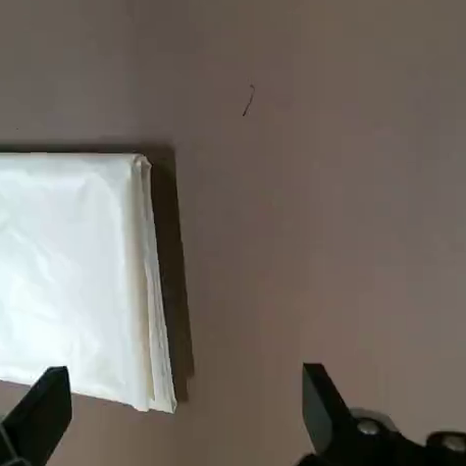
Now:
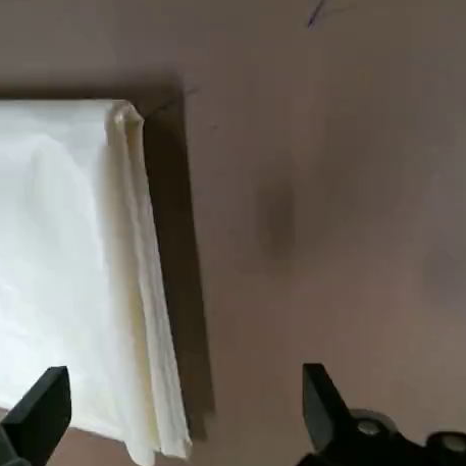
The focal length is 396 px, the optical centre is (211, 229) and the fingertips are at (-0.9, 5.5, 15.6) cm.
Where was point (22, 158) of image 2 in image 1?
[74, 188]
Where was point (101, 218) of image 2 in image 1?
[123, 226]
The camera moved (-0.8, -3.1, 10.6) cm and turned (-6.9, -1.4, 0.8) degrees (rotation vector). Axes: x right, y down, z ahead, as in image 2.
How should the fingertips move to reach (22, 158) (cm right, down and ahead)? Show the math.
In image 1: (74, 188)
Lens distortion: small
Corrected for the turn = (74, 188) rotated by (6.9, 1.4, -0.8) degrees = (81, 141)
Disparity in x = 81 - 22 = 59 px
Pixels from centre = 81 - 211 = -130 px
Depth = (focal length · move right - pixels from centre · move ahead) / disparity = (396 · (-0.8) - (-130) · 10.6) / 59 = (-316.8 - (-1378)) / 59 = 1061.2 / 59 = 18.0 cm
Right of the camera = (x - centre x) · depth / focal length = (22 - 211) · 18.0 / 396 = -8.6 cm
Down from the camera = (y - centre y) · depth / focal length = (158 - 229) · 18.0 / 396 = -3.2 cm
From the fingertips = (right, down, depth) - fingertips = (-8.6, -3.2, 18.0) - (-0.9, 5.5, 15.6) = (-7.7, -8.7, 2.4) cm
Would the fingertips close on that exact spot? no
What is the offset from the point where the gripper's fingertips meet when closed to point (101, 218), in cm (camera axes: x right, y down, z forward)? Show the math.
In image 1: (123, 226)
Lens distortion: small
Corrected for the turn = (123, 226) rotated by (6.9, 1.4, -0.8) degrees = (132, 179)
Disparity in y = 179 - 218 = -39 px
Pixels from centre = 179 - 229 = -50 px
Depth = (focal length · move down - pixels from centre · move ahead) / disparity = (396 · (-3.1) - (-50) · 10.6) / (-39) = (-1227.6 - (-530)) / (-39) = -697.6 / (-39) = 17.9 cm
Right of the camera = (x - centre x) · depth / focal length = (101 - 211) · 17.9 / 396 = -5.0 cm
Down from the camera = (y - centre y) · depth / focal length = (218 - 229) · 17.9 / 396 = -0.5 cm
From the fingertips = (right, down, depth) - fingertips = (-5.0, -0.5, 17.9) - (-0.9, 5.5, 15.6) = (-4.1, -6.0, 2.3) cm
Would the fingertips close on that exact spot? no
